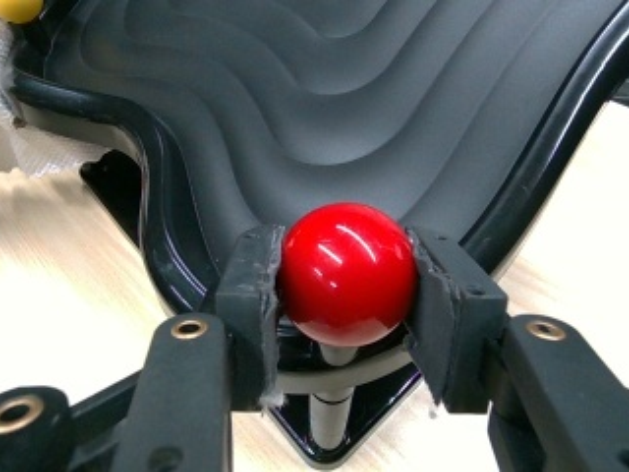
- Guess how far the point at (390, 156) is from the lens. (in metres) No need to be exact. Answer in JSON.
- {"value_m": 0.15}
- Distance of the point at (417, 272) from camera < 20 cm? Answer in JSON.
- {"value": true}
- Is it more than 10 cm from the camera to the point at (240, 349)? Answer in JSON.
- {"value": false}
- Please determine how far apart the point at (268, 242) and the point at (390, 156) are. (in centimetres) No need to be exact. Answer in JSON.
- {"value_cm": 8}
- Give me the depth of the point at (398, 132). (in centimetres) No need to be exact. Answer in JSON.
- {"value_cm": 15}
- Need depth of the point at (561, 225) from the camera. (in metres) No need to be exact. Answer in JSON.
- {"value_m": 0.29}
